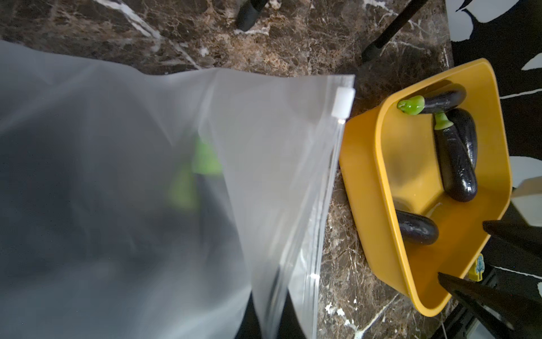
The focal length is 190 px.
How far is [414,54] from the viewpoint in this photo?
1.175 ft

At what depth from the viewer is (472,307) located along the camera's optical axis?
0.174m

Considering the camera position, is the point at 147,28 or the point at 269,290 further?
the point at 147,28

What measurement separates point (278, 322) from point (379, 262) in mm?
242

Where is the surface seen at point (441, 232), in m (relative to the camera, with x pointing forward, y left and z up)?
(0.325, -0.301, -0.109)

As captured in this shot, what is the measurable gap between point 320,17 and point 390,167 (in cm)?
23.6

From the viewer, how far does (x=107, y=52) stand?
154 mm

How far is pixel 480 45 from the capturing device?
442 mm

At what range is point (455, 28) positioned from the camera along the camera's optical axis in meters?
0.470

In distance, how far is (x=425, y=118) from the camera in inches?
14.23

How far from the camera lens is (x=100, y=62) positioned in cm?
15.1

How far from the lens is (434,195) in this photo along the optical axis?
36.8 centimetres

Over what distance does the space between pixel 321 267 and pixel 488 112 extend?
413 mm

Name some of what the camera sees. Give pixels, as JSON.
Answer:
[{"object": "slider", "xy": [343, 103]}]

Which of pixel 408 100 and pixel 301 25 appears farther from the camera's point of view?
pixel 408 100

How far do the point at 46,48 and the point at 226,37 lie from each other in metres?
0.141

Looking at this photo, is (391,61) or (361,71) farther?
(391,61)

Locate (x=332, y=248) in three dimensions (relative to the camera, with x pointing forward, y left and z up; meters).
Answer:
(0.253, -0.088, -0.105)
